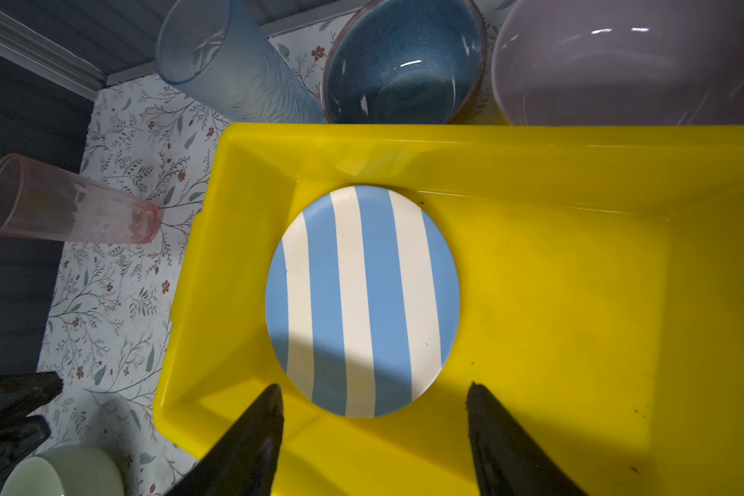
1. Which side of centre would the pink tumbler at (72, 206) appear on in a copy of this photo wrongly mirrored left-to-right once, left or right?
Right
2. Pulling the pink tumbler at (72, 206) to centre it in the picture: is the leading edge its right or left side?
Right
